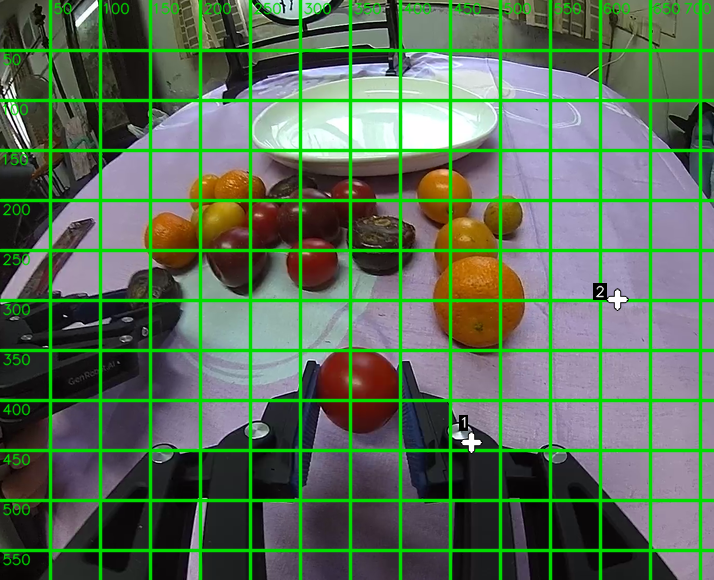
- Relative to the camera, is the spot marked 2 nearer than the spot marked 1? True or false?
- False
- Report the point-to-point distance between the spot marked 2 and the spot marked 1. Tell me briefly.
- The distance is about 157 millimeters.
